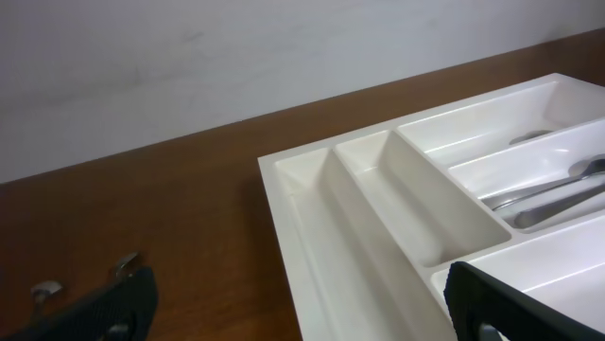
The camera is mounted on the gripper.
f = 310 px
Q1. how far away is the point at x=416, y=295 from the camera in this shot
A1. 224 millimeters.

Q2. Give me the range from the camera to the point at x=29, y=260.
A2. 375 millimeters.

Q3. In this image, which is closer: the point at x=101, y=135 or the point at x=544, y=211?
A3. The point at x=544, y=211.

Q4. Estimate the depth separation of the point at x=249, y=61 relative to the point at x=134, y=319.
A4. 476 millimeters.

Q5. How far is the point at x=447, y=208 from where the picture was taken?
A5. 297 millimeters.

